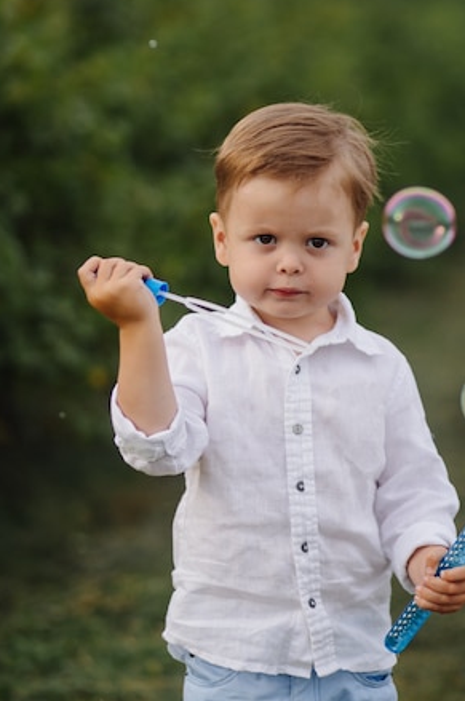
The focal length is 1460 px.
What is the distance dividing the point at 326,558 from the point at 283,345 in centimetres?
35

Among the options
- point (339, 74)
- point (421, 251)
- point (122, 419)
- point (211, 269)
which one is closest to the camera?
point (122, 419)

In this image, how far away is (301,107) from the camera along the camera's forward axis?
243cm

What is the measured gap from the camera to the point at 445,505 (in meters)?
2.39

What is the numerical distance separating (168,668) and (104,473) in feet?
5.82

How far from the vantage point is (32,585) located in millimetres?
4788

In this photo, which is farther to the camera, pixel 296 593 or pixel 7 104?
pixel 7 104

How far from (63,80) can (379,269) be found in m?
5.86

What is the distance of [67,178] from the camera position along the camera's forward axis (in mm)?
5193

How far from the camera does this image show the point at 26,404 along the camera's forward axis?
571 centimetres

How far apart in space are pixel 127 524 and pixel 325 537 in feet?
10.7

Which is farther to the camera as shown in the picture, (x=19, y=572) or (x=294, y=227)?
(x=19, y=572)

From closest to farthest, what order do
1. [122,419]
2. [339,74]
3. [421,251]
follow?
[122,419]
[421,251]
[339,74]

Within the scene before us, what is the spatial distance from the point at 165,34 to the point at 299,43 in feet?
9.47

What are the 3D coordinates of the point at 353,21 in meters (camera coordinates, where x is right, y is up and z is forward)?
(1.09, 2.96, 13.00)

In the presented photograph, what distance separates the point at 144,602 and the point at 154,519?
35.3 inches

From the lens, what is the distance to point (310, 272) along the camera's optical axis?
2300 millimetres

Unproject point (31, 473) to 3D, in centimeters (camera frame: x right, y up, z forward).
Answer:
(-78, -48, 569)

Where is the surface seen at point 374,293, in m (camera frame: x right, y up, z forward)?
(1.05, 0.43, 10.80)

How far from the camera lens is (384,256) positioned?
10.9 metres

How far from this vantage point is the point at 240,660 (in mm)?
2303

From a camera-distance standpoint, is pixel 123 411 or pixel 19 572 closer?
pixel 123 411

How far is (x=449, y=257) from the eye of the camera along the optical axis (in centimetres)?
1234
